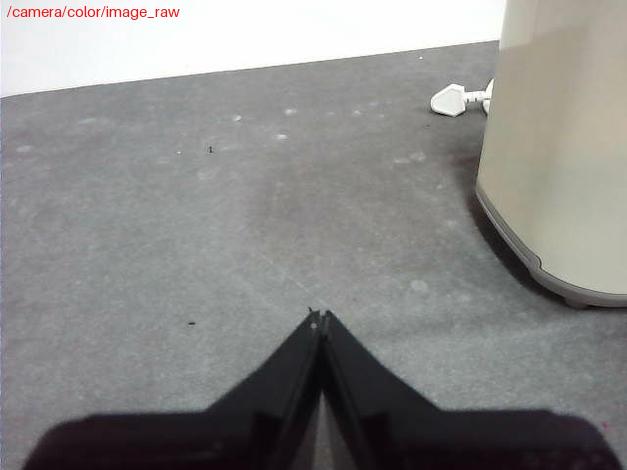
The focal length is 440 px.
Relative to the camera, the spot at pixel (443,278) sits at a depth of 29.1 centimeters.
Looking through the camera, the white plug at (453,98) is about 48.9 centimeters away.
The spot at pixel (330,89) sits 58.4 centimeters from the camera.
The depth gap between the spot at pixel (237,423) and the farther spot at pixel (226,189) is 34.2 centimeters.
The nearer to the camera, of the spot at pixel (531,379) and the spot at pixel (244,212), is the spot at pixel (531,379).
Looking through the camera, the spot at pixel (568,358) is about 23.7 centimeters away.
